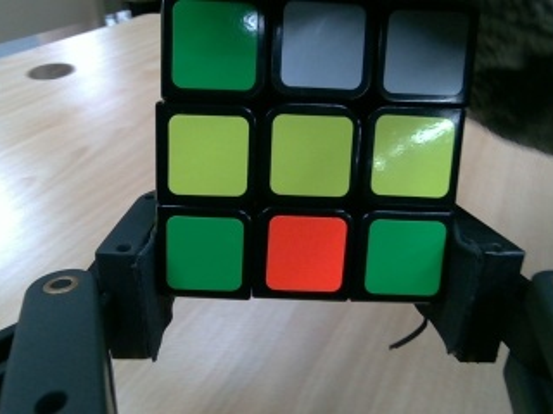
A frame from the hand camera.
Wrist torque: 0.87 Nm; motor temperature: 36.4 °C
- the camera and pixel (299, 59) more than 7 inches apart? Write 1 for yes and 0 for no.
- 0
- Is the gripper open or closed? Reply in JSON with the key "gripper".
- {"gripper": "closed around an object"}
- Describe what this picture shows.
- A scrambled puzzle cube with green, grey, yellow and red stickers sits between two black gripper fingers, with a light wood-look table behind it.
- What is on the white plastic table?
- The table is light wood-look, not white plastic; a puzzle cube is above it.
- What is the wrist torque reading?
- The wrist torque reading is 0.87 Nm.
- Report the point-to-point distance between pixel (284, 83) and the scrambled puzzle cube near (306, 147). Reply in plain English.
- Somewhere around 0.5 inches.
